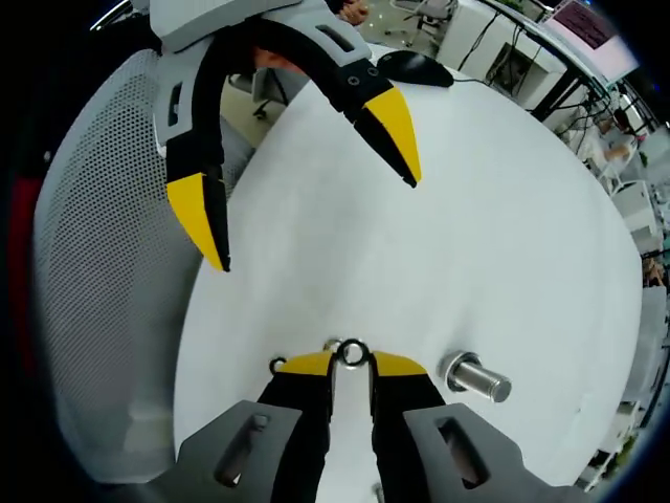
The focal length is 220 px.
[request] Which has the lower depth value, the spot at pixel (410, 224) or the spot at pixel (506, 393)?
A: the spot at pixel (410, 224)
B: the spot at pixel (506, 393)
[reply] B
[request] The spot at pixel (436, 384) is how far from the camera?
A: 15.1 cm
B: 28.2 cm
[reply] A
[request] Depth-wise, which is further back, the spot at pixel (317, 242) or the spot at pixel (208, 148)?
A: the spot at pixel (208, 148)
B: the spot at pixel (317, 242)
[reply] B
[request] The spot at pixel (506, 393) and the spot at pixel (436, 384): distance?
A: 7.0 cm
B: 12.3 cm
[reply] A
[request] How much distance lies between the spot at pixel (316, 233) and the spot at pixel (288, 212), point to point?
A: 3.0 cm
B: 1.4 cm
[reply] A
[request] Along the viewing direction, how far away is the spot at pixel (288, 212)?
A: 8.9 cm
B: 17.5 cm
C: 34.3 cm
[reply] B
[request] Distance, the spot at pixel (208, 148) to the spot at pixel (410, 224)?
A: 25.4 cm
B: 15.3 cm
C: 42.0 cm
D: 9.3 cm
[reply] B
